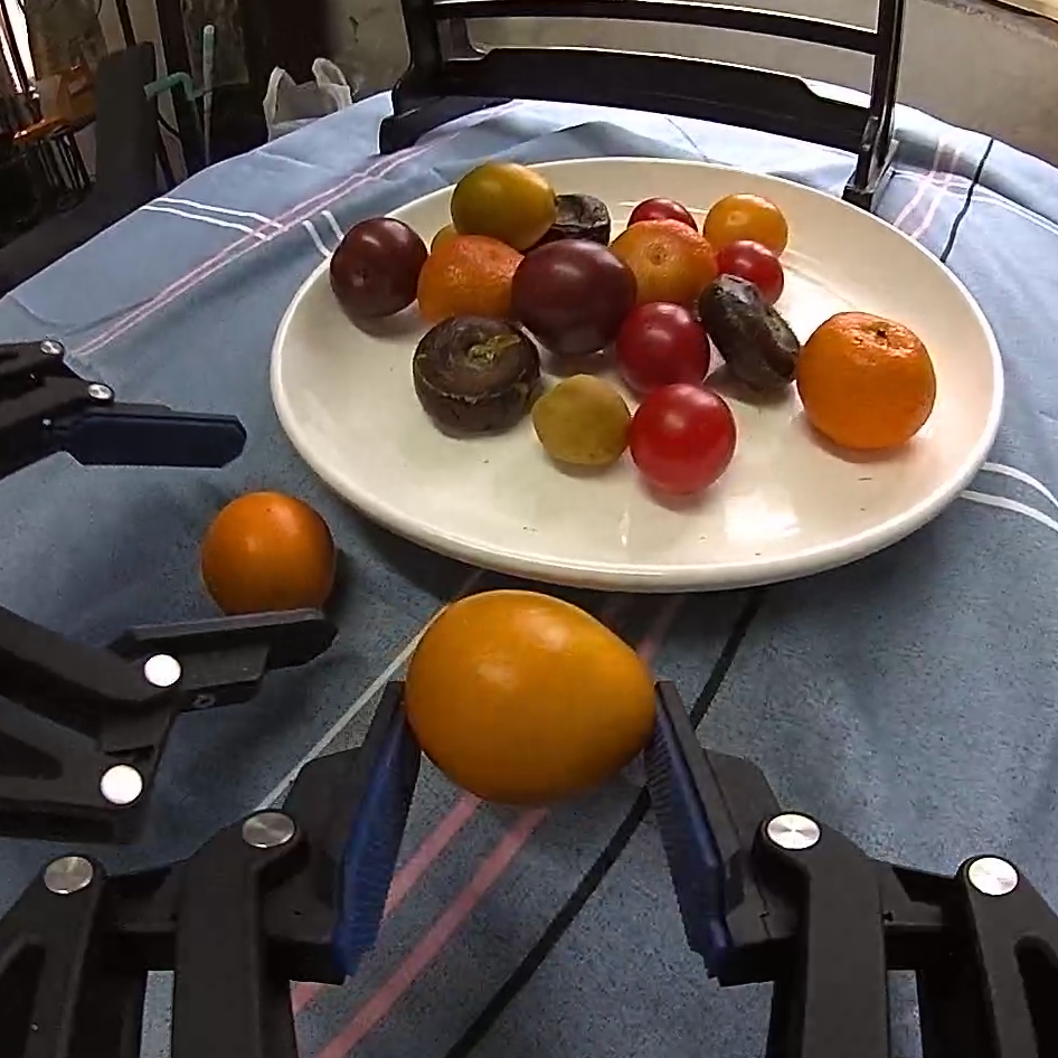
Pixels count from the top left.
If a sideways scanning beam hits the small red tomato near (681, 434) after the dark purple fruit near (376, 262), is it travelling toward the right or left?
=> Right
If a photographer sorted just the large orange near (526, 696) and the dark purple fruit near (376, 262) into near and far layers, would the dark purple fruit near (376, 262) go in the background or the foreground?
=> The background
If the camera image is displayed rotated a half-turn, which side, right or left, would the small red tomato near (681, 434) be on relative to the dark purple fruit near (376, 262)?
=> Left
A crop window starts centred on the image; to move it farther from the white plate near (793, 504), should it slide right or left?
=> Left
